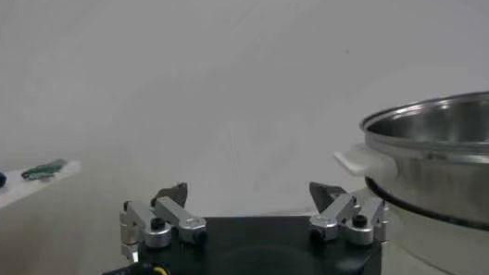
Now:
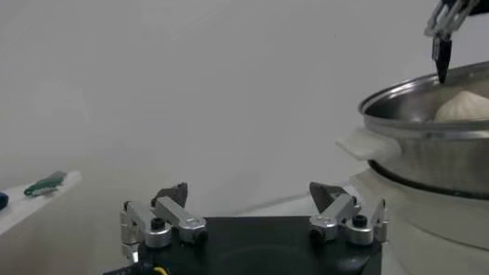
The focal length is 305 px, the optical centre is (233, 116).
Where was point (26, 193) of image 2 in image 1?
[23, 175]
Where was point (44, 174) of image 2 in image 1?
[45, 160]
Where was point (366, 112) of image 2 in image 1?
[367, 129]
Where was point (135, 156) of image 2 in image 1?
[136, 152]
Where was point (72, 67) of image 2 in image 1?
[84, 57]
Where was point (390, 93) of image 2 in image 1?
[395, 114]
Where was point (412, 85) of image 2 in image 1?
[418, 108]
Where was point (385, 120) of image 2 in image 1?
[386, 138]
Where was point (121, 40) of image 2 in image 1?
[135, 35]
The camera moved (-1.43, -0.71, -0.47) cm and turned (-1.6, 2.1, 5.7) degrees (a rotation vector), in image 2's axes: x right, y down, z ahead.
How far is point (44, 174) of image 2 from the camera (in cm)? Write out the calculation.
Same point in image 1: (45, 160)
Lens distortion: small
Corrected for the turn = (45, 160) rotated by (1.6, -2.1, -5.7) degrees = (35, 172)
Shift in x = 35 - 44 = -9 px, too small to triangulate
Depth: about 66.6 cm
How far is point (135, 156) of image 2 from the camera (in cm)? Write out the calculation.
Same point in image 1: (136, 152)
Lens distortion: small
Corrected for the turn = (136, 152) rotated by (1.6, -2.1, -5.7) degrees = (128, 154)
Shift in x = 128 - 135 = -7 px, too small to triangulate
Depth: about 66.7 cm
